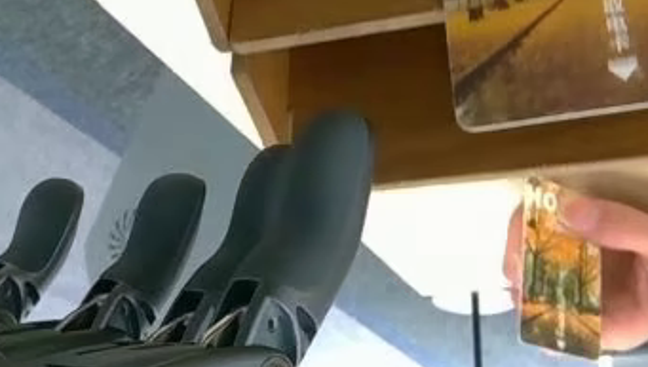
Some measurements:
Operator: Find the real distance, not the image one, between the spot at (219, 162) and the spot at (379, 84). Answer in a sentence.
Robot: Between the spot at (219, 162) and the spot at (379, 84), the distance is 1058 mm.
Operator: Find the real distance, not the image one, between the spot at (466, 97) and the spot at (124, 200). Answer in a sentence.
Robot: Between the spot at (466, 97) and the spot at (124, 200), the distance is 1110 mm.
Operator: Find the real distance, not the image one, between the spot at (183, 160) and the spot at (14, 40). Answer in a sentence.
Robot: Between the spot at (183, 160) and the spot at (14, 40), the distance is 646 mm.
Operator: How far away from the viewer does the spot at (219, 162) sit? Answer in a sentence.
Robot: Relative to the camera, the spot at (219, 162) sits at a depth of 1228 mm.
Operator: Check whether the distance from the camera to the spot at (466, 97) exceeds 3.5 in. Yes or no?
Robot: Yes.
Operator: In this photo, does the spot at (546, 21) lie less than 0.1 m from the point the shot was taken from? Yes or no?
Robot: No.
